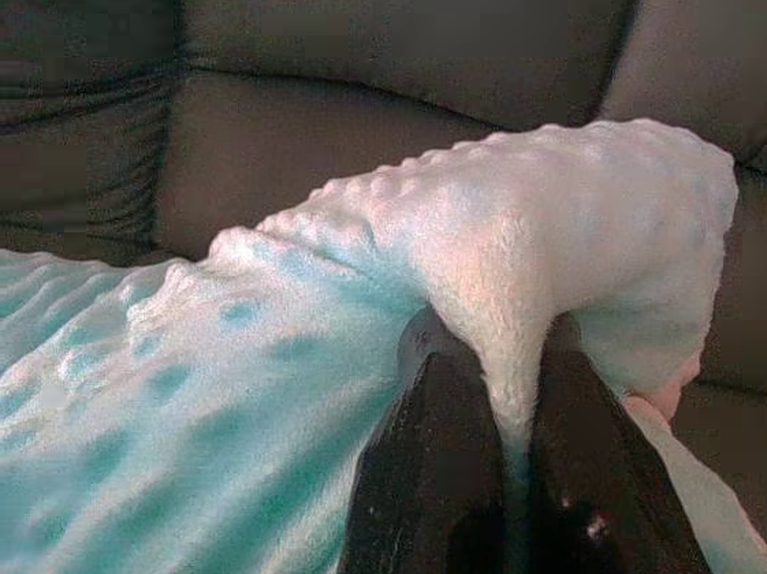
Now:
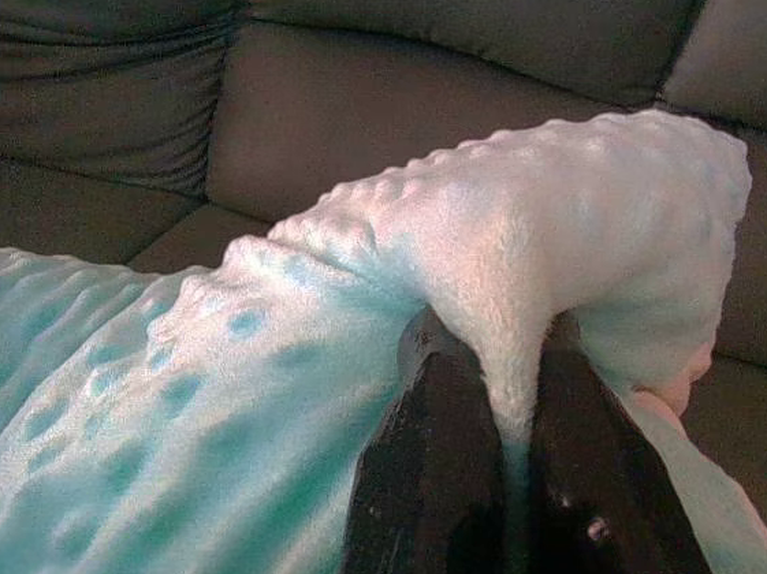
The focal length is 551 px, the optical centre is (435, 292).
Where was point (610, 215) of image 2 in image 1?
moved
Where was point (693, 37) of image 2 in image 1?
[617, 79]
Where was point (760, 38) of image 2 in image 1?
[676, 80]
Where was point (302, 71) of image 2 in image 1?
[248, 118]
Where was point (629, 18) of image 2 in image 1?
[557, 63]
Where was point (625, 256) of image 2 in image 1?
moved
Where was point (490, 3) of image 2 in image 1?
[427, 51]
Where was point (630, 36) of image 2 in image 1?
[560, 79]
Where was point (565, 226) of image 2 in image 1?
moved
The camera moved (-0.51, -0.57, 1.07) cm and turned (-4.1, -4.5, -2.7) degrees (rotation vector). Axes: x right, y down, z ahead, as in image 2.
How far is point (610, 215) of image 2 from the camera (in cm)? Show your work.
In image 1: it moved, so can't triangulate
Estimated depth ~ 10.7 cm
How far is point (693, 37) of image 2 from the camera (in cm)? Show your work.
In image 1: (617, 79)
Lens distortion: small
Corrected for the turn = (617, 79) rotated by (4.1, 4.5, 2.7) degrees = (685, 35)
Shift in x = 685 - 693 = -8 px, too small to triangulate
Estimated depth ~ 56.7 cm
